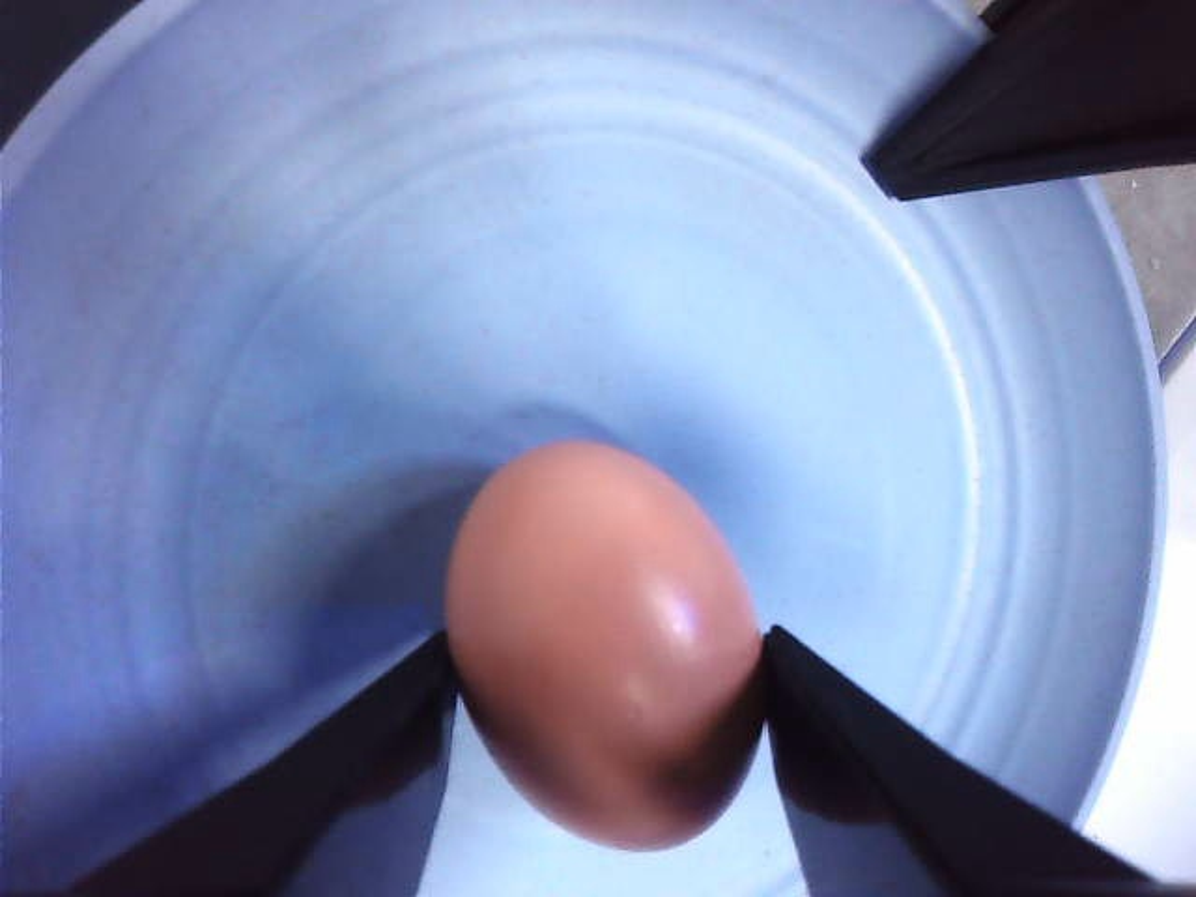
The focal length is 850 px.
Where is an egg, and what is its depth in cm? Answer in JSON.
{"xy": [604, 634], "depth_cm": 10.0}
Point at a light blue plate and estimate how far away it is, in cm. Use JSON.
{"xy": [342, 253], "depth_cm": 12.2}
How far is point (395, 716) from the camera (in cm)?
9.7
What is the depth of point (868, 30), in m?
0.128
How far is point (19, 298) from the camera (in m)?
0.096
